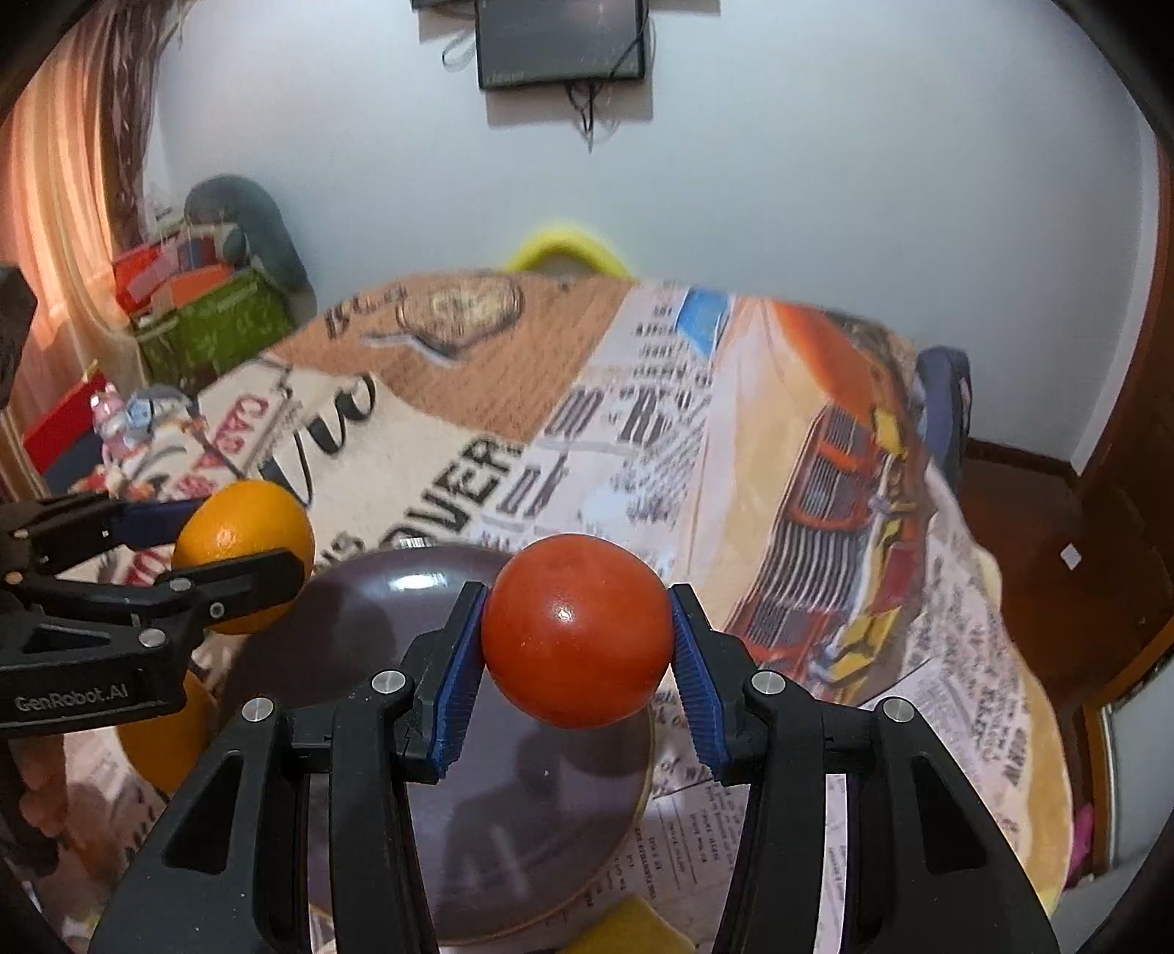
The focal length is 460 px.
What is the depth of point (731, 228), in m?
0.952
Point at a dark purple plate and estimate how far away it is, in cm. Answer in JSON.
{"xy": [536, 806], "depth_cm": 14.4}
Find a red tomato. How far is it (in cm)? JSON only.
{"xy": [577, 624], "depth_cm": 9.0}
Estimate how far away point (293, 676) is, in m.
0.174
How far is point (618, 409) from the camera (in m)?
0.326
